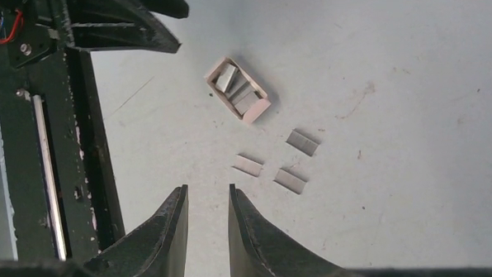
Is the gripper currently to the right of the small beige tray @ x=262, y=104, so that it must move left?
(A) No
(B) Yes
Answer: A
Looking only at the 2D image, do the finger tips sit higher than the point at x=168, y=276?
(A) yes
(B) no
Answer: A
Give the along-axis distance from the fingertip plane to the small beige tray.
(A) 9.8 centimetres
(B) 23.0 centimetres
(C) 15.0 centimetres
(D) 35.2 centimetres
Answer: C
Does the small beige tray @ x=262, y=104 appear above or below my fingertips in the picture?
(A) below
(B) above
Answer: B
